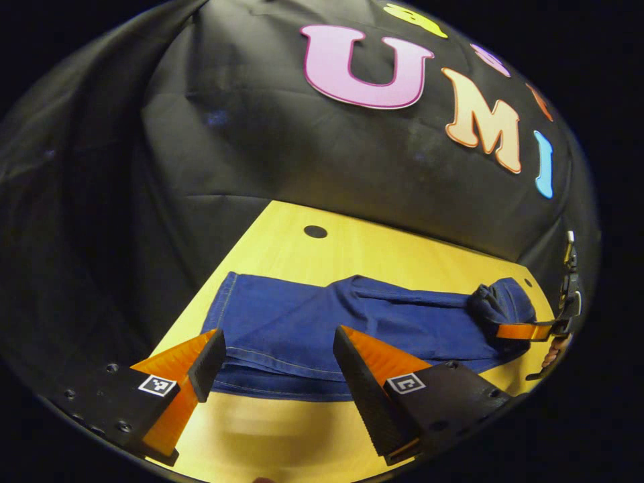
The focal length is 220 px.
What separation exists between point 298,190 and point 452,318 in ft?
1.64

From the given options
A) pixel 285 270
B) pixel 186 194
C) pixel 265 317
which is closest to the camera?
pixel 265 317

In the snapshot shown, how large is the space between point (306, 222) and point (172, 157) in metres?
0.46

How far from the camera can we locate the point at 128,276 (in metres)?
0.46

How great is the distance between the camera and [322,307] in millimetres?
273

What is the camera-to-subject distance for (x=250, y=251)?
377 mm

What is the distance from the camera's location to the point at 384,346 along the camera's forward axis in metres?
0.11

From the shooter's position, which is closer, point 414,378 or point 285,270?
point 414,378

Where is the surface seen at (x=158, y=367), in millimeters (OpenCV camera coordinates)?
(-72, 69, 62)

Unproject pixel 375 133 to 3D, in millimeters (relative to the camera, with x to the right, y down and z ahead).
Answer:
(142, -292, 449)

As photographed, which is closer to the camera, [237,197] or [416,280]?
[416,280]

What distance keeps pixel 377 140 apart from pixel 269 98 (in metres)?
0.29

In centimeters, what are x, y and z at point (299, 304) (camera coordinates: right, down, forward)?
(-2.8, 9.6, 27.6)

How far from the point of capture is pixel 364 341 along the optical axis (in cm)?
11.6

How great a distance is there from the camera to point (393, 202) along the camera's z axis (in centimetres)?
55.8

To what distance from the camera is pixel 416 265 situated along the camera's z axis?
0.45 metres

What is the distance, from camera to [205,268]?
2.234 feet

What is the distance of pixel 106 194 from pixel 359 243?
68.2cm

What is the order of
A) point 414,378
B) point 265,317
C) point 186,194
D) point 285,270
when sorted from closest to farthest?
point 414,378
point 265,317
point 285,270
point 186,194

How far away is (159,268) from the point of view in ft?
1.88

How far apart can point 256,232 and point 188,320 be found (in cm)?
26.1

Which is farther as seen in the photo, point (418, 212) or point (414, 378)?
point (418, 212)

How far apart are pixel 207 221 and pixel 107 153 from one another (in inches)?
15.93
